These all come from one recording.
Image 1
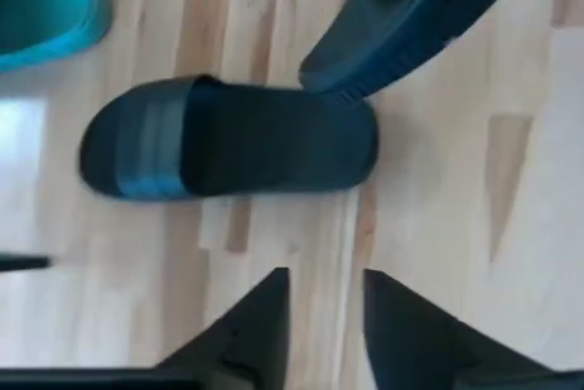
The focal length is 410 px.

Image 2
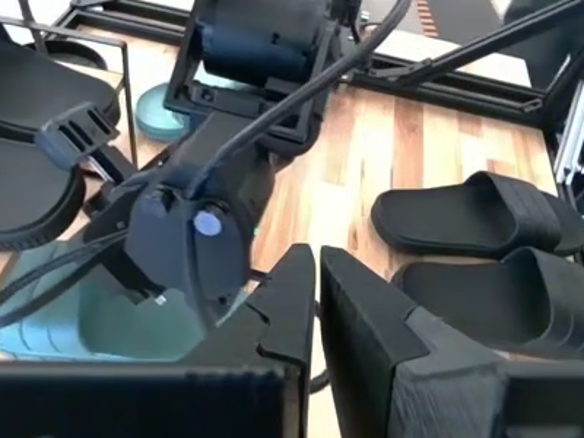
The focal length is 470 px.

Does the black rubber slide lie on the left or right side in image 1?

left

